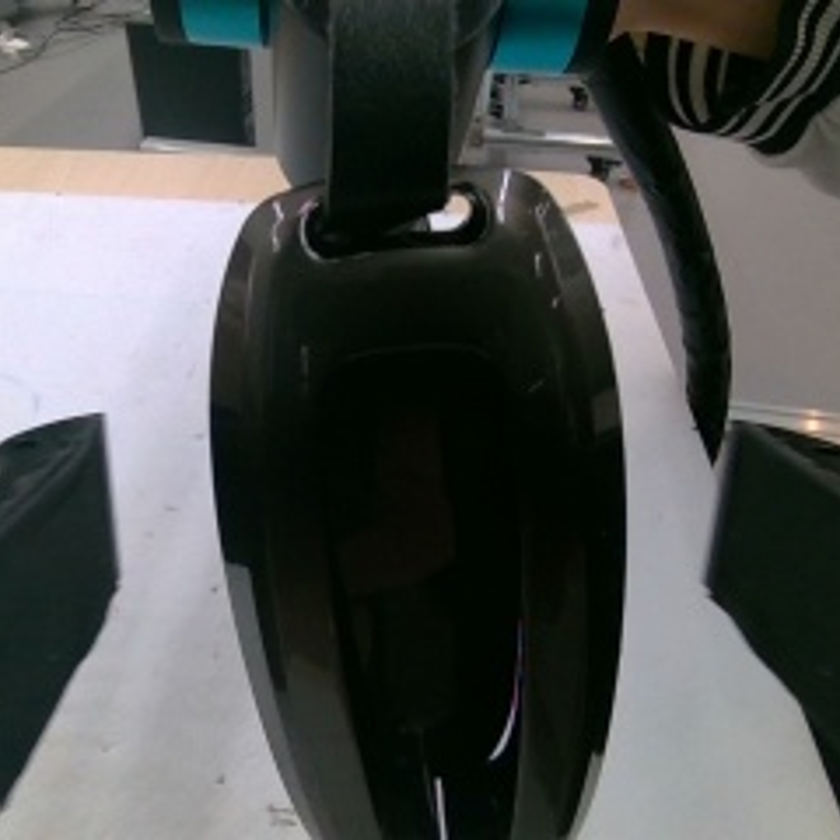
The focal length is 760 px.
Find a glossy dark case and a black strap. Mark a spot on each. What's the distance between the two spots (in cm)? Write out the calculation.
Glossy dark case: pixel (421, 446), depth ≈ 8.9 cm
Black strap: pixel (376, 148), depth ≈ 6.9 cm
Gap in the image plane ≈ 2.8 cm
Depth gap = 8.9 − 6.9 = 2.0 cm
Total distance = √(gap in the image plane² + depth gap²) = √(2.8² + 2.0²) = 3.4 cm
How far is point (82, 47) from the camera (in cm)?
268.6
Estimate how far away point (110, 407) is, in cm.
35.2
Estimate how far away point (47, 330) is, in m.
0.396
